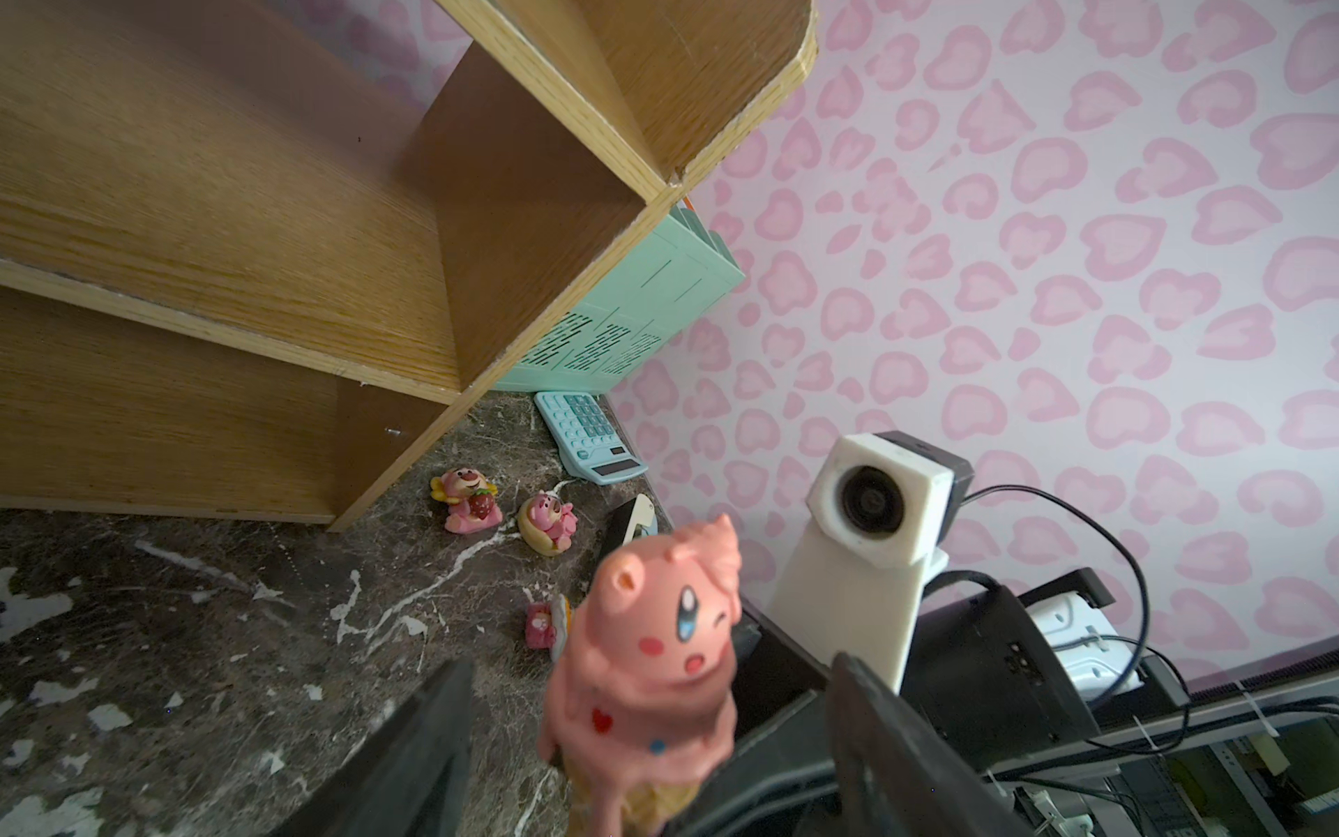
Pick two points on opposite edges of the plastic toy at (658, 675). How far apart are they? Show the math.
Real size ≈ 3.6 cm
Edges: (553, 671), (732, 679)
Apparent size = √((732 - 553)² + (679 - 671)²) = 179 px
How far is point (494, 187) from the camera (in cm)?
28.9
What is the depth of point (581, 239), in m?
0.227
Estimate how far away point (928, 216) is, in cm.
61.4
